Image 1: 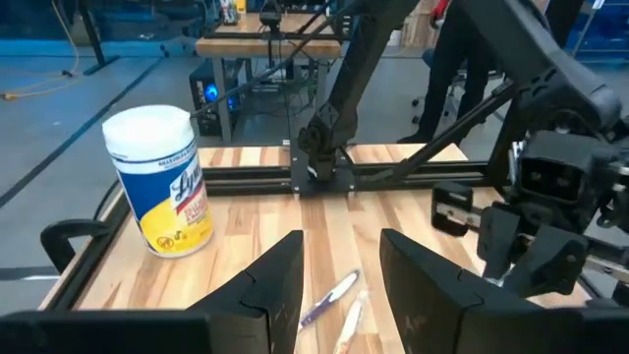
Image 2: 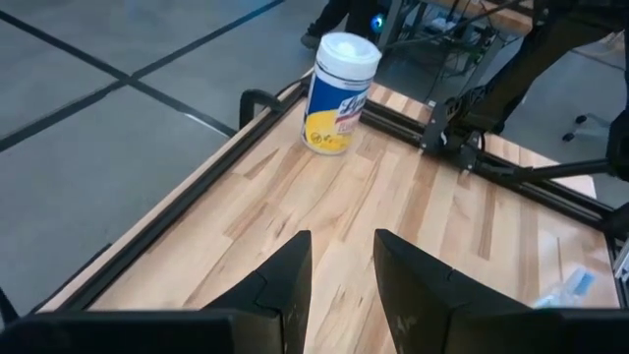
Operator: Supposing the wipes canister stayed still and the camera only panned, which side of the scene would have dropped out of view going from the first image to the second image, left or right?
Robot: Right
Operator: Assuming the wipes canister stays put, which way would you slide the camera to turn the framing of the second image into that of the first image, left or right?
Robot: Right
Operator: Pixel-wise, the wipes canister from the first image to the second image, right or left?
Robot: Right
